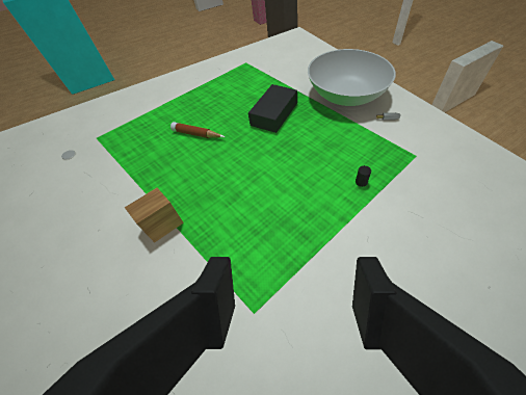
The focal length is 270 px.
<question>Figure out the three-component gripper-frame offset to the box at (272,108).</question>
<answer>left 3.5 centimeters, then up 6.5 centimeters, then forward 38.9 centimeters</answer>
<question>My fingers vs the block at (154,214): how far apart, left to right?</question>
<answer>left 16.4 centimeters</answer>
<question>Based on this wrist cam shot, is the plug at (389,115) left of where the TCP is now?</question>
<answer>no</answer>
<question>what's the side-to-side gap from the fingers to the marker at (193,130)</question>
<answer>left 16.5 centimeters</answer>
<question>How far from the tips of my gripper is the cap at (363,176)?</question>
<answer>approximately 28.6 centimeters</answer>
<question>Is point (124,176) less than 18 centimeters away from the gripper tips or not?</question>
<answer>no</answer>
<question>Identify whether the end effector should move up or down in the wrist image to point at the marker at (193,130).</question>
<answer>up</answer>
